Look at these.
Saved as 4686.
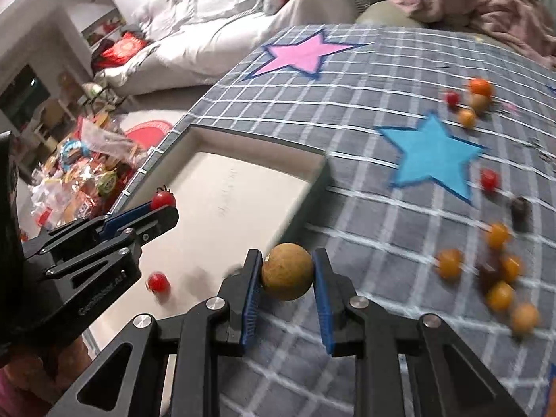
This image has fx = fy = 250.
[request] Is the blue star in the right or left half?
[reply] Right.
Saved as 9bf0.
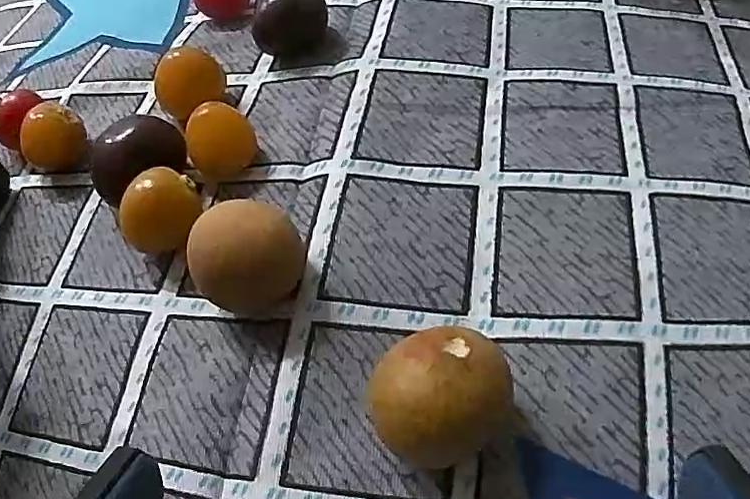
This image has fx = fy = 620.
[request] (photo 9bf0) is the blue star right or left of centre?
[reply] Left.
